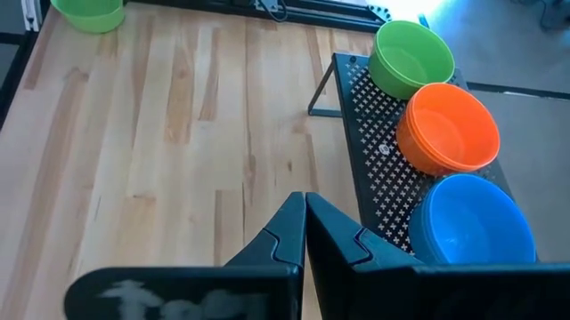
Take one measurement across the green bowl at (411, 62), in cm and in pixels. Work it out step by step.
Physical size ~ 11.7 cm
Opposite edges: (370, 73), (442, 40)
Apparent size = sqrt((442 - 370)**2 + (73 - 40)**2) = 79 px
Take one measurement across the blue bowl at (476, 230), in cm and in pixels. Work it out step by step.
Physical size ~ 11.8 cm
Opposite edges: (411, 218), (525, 218)
Apparent size = 525 - 411 = 114 px
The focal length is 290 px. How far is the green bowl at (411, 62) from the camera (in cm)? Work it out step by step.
Depth = focal length * physical size / apparent size = 290 * 11.7 / 79 = 42.9 cm
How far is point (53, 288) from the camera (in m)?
0.365
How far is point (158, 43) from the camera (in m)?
0.566
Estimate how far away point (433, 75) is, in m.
0.424
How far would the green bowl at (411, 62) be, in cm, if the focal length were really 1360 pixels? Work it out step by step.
Depth = focal length * physical size / apparent size = 1360 * 11.7 / 79 = 201.4 cm
